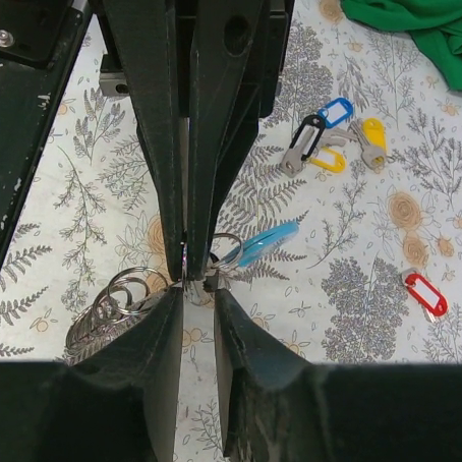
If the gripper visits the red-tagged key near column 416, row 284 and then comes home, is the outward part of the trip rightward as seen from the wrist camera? Yes
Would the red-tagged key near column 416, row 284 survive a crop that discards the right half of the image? No
